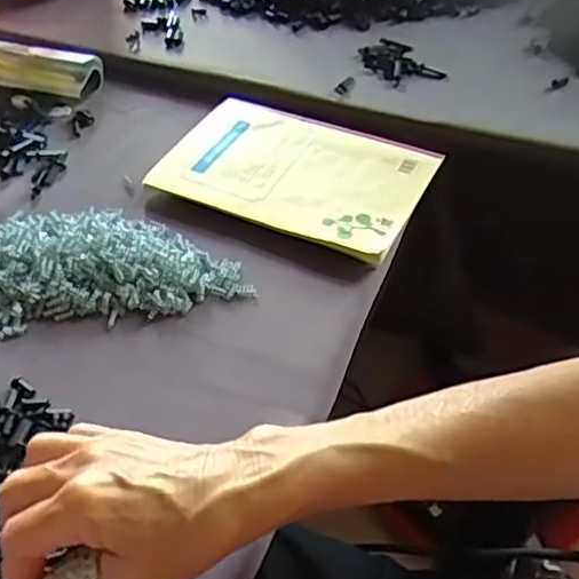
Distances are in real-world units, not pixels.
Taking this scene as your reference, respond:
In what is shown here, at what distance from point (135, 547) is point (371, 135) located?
1.324 ft

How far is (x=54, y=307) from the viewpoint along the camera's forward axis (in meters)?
0.47

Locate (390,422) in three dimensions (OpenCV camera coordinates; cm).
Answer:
(4.8, 6.3, 33.4)

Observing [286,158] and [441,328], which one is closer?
[286,158]

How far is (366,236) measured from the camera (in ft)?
1.65

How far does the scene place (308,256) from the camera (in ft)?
1.67

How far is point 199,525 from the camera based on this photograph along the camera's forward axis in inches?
11.78

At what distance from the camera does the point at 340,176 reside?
55.2 cm

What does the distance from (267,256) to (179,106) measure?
24.2 cm

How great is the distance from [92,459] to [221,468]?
5.8cm

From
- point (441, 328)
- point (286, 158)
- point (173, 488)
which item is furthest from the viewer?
point (441, 328)

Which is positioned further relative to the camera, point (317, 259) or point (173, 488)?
point (317, 259)

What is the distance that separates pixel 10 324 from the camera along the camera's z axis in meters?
0.47

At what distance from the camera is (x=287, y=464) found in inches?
12.21

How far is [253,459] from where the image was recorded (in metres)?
0.32

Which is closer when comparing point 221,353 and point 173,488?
point 173,488

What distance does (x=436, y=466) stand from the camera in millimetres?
321

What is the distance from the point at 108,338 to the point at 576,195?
40.3cm

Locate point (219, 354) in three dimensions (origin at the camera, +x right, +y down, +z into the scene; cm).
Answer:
(-4.6, 4.2, 44.9)

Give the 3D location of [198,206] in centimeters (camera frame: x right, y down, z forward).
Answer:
(-7.1, -6.5, 53.9)

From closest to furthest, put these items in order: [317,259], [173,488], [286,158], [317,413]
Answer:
[173,488] → [317,413] → [317,259] → [286,158]

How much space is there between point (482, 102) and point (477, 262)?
5.98 inches

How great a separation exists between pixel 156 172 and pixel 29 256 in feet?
0.41
